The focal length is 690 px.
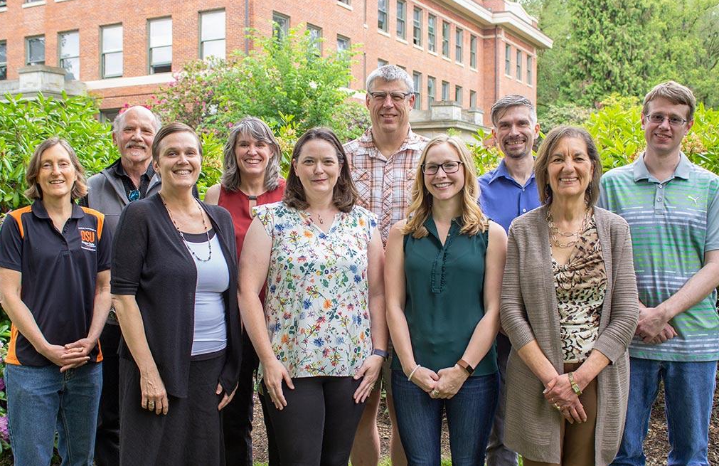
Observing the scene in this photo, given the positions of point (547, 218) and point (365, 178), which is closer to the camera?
point (547, 218)

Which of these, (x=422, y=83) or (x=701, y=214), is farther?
(x=422, y=83)

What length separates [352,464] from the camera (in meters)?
4.19

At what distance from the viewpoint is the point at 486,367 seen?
11.6 feet

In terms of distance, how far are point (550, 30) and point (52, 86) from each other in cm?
3566

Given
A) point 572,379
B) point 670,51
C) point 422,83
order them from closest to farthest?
point 572,379 → point 422,83 → point 670,51

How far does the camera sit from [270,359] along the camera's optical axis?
3.41m

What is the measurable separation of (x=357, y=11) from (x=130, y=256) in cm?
2707

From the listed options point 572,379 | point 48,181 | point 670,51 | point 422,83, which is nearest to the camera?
point 572,379

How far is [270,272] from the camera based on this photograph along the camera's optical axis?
11.7 feet

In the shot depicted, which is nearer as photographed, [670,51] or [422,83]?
[422,83]

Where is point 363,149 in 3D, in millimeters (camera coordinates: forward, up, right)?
(4423, 535, 27)

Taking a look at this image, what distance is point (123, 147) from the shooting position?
4418 millimetres

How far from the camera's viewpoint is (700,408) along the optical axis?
367 cm

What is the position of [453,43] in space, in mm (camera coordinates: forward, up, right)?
(36729, 10127, 5004)

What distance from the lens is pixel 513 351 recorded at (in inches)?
140

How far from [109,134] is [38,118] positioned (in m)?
0.66

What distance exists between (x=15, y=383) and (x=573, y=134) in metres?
3.24

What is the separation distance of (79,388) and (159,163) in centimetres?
139

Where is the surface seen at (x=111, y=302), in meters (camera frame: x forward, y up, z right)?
(3.93, -0.40, -1.43)

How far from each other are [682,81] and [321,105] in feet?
104

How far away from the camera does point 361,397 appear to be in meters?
3.53

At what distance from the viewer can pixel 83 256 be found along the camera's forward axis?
12.6ft
